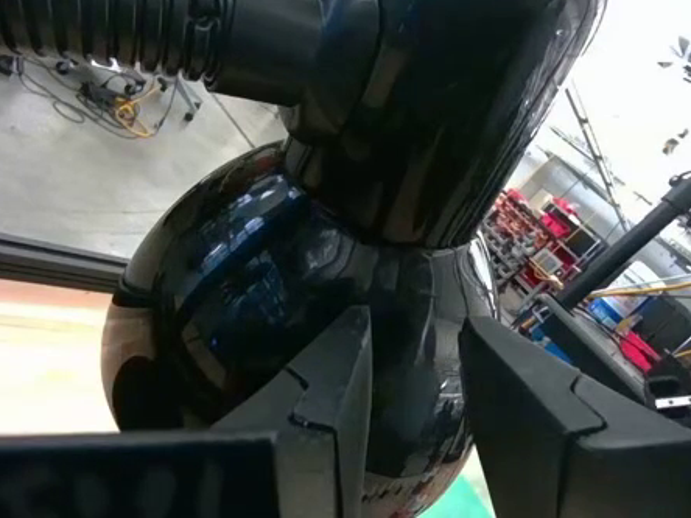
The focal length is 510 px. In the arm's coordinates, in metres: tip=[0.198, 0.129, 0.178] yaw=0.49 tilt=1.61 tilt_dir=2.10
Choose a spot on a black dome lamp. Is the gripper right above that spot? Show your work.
Black dome lamp: at (279, 316)
Spot straight below the gripper: (420, 331)
Error right in the picture ≈ -0.025 m
Error up in the picture ≈ -0.002 m
Picture right, in the arm's axes = (cos(yaw), sin(yaw)) = (cos(0.49), sin(0.49)) = (0.882, 0.471)
Picture up, in the arm's axes = (-sin(yaw), cos(yaw)) = (-0.471, 0.882)
Move = error right × picture right + error up × picture up = -0.025 × (0.882, 0.471) + (-0.002) × (-0.471, 0.882) = (-0.021, -0.014) m
Target = tip + move = (0.198, 0.129) + (-0.021, -0.014) = (0.177, 0.115) m
Distance to move = √((-0.021)² + (-0.014)²) = 0.025 m
Lined up (within 0.02 m)? 0.025 ≥ 0.02, so no
